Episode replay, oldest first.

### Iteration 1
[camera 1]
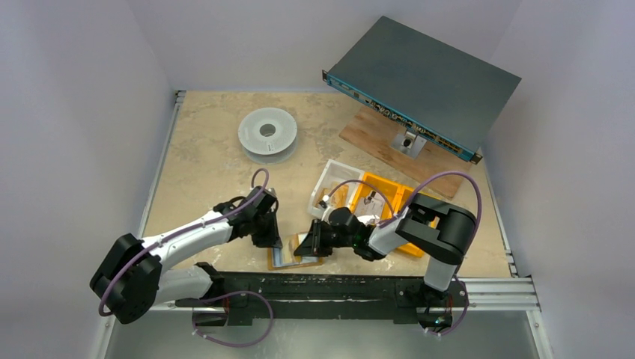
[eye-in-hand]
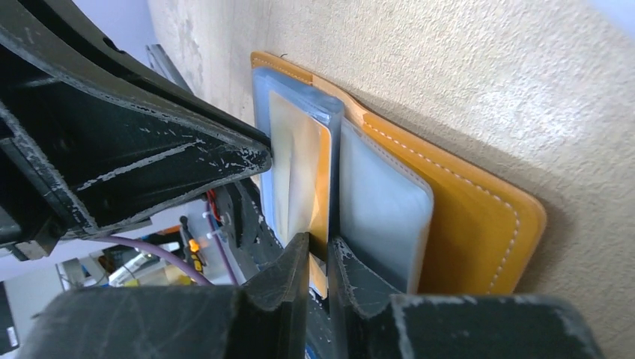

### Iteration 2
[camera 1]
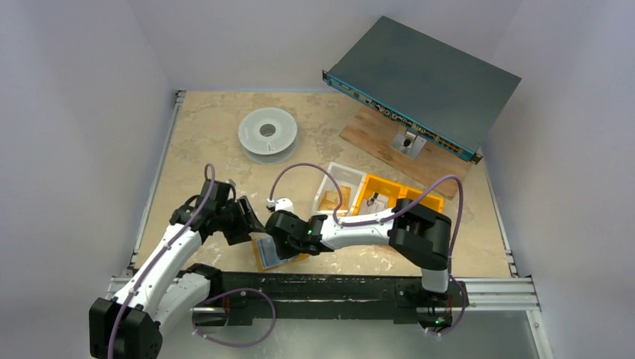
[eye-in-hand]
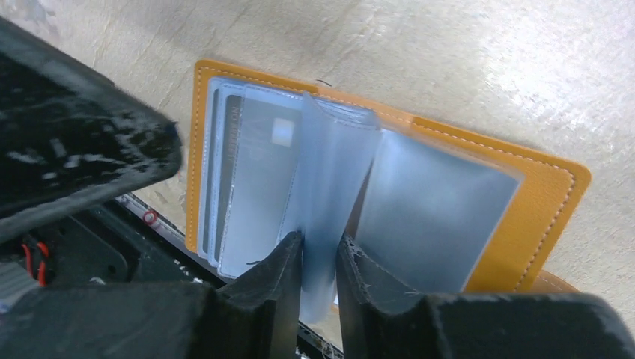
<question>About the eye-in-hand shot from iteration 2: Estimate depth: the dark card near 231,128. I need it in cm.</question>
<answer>~15 centimeters</answer>
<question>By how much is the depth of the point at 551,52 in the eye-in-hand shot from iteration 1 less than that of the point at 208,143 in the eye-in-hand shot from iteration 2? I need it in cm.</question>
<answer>9 centimeters</answer>
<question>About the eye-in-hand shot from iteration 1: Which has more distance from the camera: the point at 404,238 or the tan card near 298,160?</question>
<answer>the tan card near 298,160</answer>
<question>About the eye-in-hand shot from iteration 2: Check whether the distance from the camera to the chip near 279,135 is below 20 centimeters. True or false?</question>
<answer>true</answer>
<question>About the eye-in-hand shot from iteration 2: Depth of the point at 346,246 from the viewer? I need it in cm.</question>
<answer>~12 centimeters</answer>
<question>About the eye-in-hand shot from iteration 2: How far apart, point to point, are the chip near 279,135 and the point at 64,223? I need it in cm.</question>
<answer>~16 centimeters</answer>
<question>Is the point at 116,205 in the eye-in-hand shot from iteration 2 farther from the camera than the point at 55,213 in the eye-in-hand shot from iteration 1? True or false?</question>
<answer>true</answer>
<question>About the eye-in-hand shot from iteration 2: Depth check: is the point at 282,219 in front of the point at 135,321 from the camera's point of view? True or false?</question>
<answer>false</answer>
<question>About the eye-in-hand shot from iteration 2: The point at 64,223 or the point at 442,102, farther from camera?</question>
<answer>the point at 64,223</answer>
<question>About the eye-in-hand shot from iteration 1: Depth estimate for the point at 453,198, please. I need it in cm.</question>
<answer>~9 centimeters</answer>
